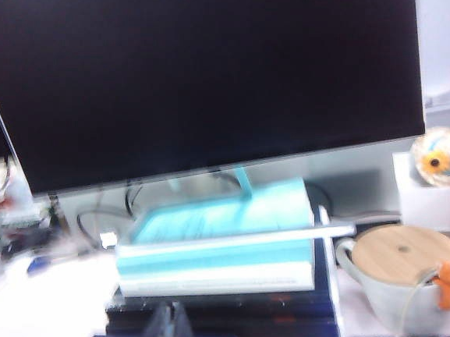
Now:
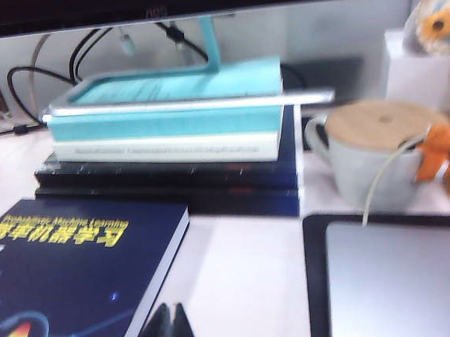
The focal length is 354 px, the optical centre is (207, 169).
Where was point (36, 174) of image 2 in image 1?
[106, 311]
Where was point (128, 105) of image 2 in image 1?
[180, 246]
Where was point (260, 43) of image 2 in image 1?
[285, 166]
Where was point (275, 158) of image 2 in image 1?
[312, 288]
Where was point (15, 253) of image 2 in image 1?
out of view
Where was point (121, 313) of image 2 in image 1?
out of view
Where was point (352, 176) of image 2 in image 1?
[383, 303]
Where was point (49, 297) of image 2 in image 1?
out of view
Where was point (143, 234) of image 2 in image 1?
out of view
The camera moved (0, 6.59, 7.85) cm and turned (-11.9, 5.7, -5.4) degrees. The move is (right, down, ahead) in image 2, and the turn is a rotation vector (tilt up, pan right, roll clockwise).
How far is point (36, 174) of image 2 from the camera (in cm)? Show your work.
Same point in image 1: (106, 311)
Lens distortion: small
Without the rotation = (106, 311) rotated by (11.9, -5.7, 5.4) degrees = (64, 223)
Shift in y = 223 - 174 = 49 px
Pixels from centre = 223 - 169 = 54 px
Depth = (focal length * move down - pixels from centre * move ahead) / shift = (354 * 6.59 - 54 * 7.85) / 49 = (2332.86 - 423.9) / 49 = 1908.96 / 49 = 39.0 cm
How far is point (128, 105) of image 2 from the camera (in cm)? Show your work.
Same point in image 1: (180, 246)
Lens distortion: small
Without the rotation = (180, 246) rotated by (11.9, -5.7, 5.4) degrees = (141, 167)
Shift in y = 167 - 105 = 62 px
Pixels from centre = 167 - 169 = -2 px
Depth = (focal length * move down - pixels from centre * move ahead) / shift = (354 * 6.59 - (-2) * 7.85) / 62 = (2332.86 - (-15.7)) / 62 = 2348.56 / 62 = 37.9 cm
